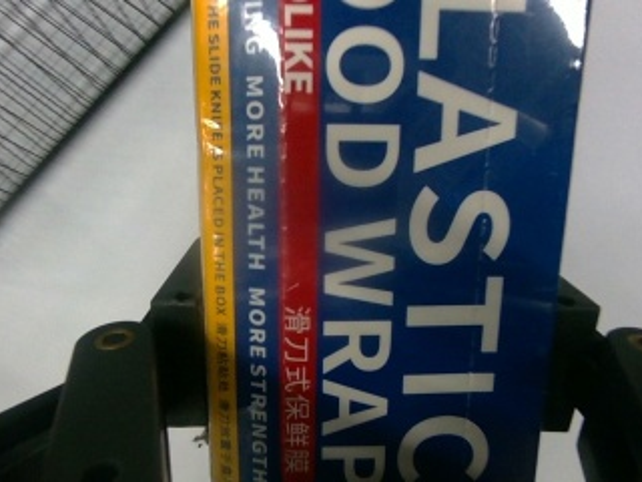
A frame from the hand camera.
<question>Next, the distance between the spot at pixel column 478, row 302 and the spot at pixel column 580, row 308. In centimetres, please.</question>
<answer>About 1.9 centimetres, straight-line.</answer>
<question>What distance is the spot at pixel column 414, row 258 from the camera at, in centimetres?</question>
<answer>It's roughly 5.5 centimetres from the lens.</answer>
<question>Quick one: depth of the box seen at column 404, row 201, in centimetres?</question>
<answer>Somewhere near 5.3 centimetres.</answer>
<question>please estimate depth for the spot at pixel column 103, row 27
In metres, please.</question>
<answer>Close to 0.264 metres.</answer>
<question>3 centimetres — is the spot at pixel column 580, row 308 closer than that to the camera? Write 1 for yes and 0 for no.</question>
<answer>0</answer>
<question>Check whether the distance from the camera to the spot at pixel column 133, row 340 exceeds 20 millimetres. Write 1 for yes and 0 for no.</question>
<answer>1</answer>
